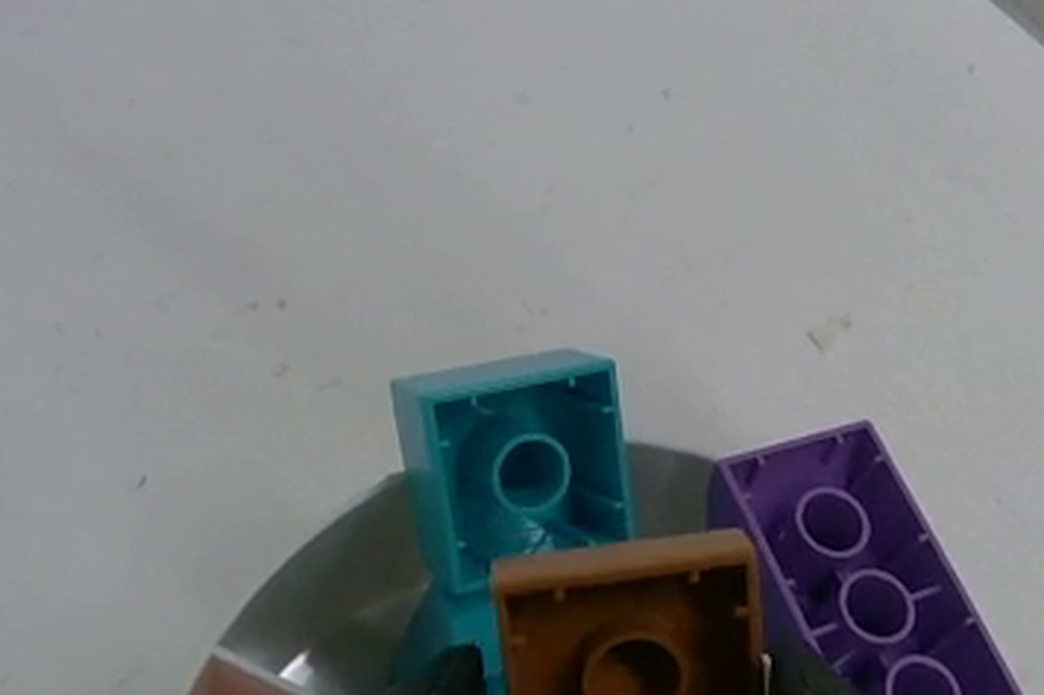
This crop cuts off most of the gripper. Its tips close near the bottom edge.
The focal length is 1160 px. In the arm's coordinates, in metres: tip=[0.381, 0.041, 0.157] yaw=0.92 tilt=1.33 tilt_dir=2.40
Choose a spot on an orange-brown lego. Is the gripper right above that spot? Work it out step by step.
Orange-brown lego: pixel (626, 637)
Where the gripper would land: (628, 671)
Error right in the picture ≈ -0.006 m
Error up in the picture ≈ -0.002 m
Picture right, in the arm's axes = (cos(yaw), sin(yaw)) = (cos(0.92), sin(0.92)) = (0.606, 0.796)
Picture up, in the arm's axes = (-sin(yaw), cos(yaw)) = (-0.796, 0.606)
Move = error right × picture right + error up × picture up = -0.006 × (0.606, 0.796) + (-0.002) × (-0.796, 0.606) = (-0.002, -0.006) m
Target = tip + move = (0.381, 0.041) + (-0.002, -0.006) = (0.379, 0.035) m
Distance to move = √((-0.002)² + (-0.006)²) = 0.006 m
Lined up (within 0.02 m)? 0.006 < 0.02, so yes
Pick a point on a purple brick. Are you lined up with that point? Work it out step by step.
Purple brick: pixel (860, 585)
Where the gripper would land: (628, 671)
Error right in the picture ≈ 0.045 m
Error up in the picture ≈ 0.025 m
Picture right, in the arm's axes = (cos(yaw), sin(yaw)) = (cos(0.92), sin(0.92)) = (0.606, 0.796)
Picture up, in the arm's axes = (-sin(yaw), cos(yaw)) = (-0.796, 0.606)
Move = error right × picture right + error up × picture up = 0.045 × (0.606, 0.796) + 0.025 × (-0.796, 0.606) = (0.007, 0.051) m
Target = tip + move = (0.381, 0.041) + (0.007, 0.051) = (0.388, 0.092) m
Distance to move = √(0.007² + 0.051²) = 0.051 m
Lined up (within 0.02 m)? 0.051 ≥ 0.02, so no
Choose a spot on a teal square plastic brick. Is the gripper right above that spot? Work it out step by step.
Teal square plastic brick: pixel (517, 461)
Where the gripper would land: (628, 671)
Error right in the picture ≈ -0.012 m
Error up in the picture ≈ 0.040 m
Picture right, in the arm's axes = (cos(yaw), sin(yaw)) = (cos(0.92), sin(0.92)) = (0.606, 0.796)
Picture up, in the arm's axes = (-sin(yaw), cos(yaw)) = (-0.796, 0.606)
Move = error right × picture right + error up × picture up = -0.012 × (0.606, 0.796) + 0.040 × (-0.796, 0.606) = (-0.039, 0.015) m
Target = tip + move = (0.381, 0.041) + (-0.039, 0.015) = (0.342, 0.056) m
Distance to move = √((-0.039)² + 0.015²) = 0.042 m
Lined up (within 0.02 m)? 0.042 ≥ 0.02, so no
